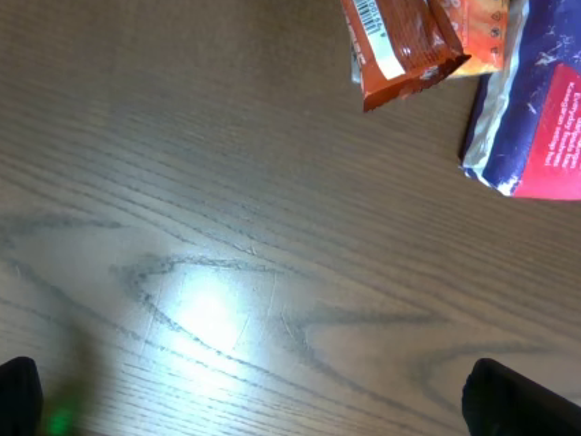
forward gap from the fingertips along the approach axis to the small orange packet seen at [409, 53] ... 14.4 cm
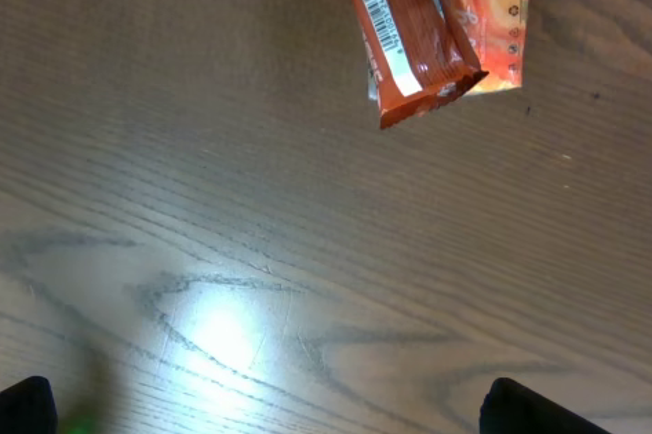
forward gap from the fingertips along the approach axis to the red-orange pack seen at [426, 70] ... 14.4 cm
